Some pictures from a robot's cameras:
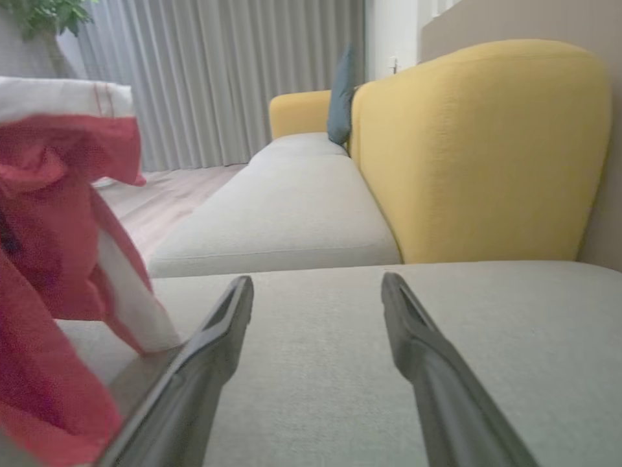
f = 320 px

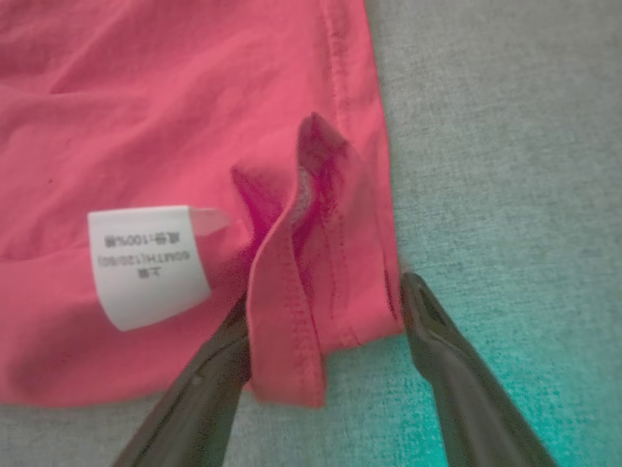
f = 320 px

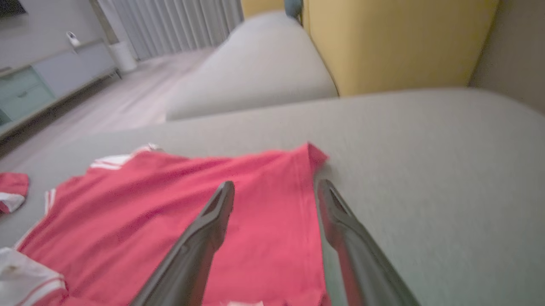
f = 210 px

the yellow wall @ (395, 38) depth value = 45 centimetres
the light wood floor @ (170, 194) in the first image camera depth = 272 centimetres
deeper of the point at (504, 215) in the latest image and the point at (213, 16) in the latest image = The point at (213, 16) in the latest image
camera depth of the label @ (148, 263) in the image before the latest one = 8 centimetres
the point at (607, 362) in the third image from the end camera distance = 27 centimetres
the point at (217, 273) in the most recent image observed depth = 20 centimetres
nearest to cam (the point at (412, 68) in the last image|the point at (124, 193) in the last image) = The point at (124, 193) in the last image
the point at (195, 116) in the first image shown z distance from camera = 366 centimetres
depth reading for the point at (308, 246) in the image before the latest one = 10 centimetres
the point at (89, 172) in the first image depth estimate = 19 centimetres
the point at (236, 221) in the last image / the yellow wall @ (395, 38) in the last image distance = 51 centimetres
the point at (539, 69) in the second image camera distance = 11 centimetres
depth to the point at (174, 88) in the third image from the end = 356 centimetres
